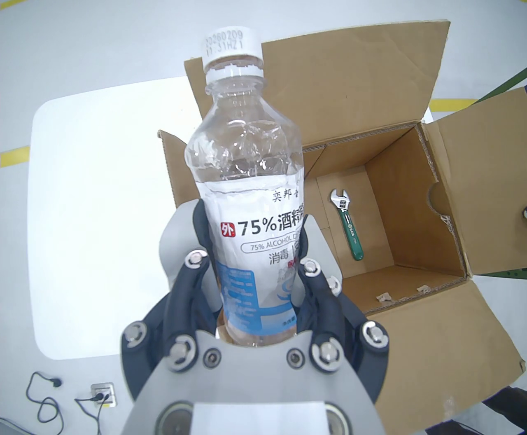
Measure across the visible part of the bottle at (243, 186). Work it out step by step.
Physical size ≈ 5.6 cm
Edge pixels: (200, 197), (303, 173)
Size in the image = √((303 − 200)² + (197 − 173)²) = 106 px
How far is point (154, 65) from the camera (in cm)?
113.1
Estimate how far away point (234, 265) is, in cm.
10.8
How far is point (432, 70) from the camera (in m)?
0.24
